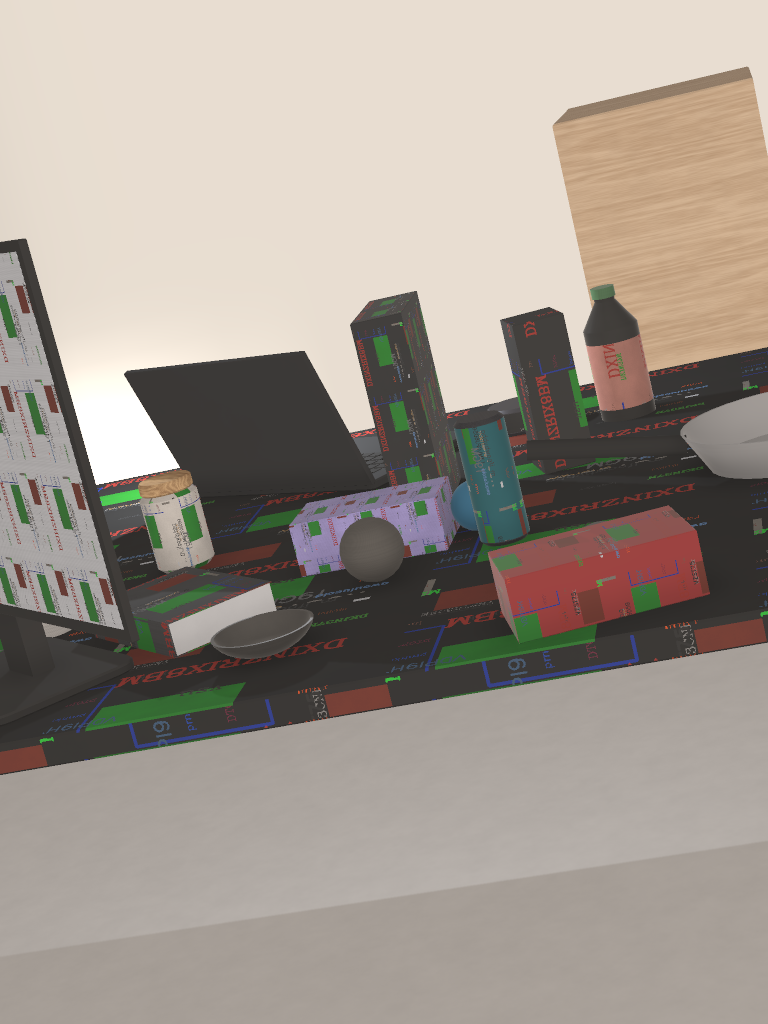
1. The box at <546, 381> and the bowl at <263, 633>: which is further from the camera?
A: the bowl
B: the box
B
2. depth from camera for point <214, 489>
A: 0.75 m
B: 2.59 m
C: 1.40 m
B
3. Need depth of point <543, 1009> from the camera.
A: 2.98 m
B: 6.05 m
A
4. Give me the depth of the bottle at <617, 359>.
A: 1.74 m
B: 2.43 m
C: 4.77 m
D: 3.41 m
B
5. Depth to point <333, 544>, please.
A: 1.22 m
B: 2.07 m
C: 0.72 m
B
